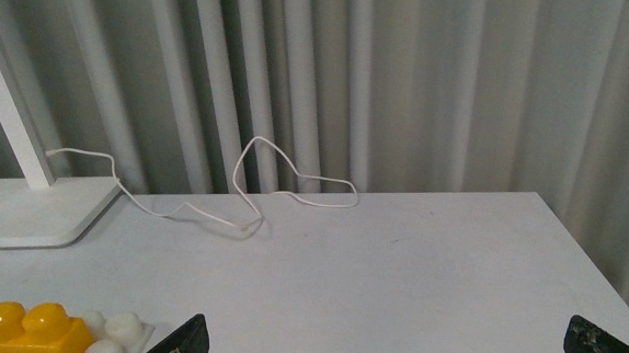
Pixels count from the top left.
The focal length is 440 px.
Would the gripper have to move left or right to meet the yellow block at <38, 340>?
left

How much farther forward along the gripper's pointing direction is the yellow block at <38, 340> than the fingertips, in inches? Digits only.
5.6

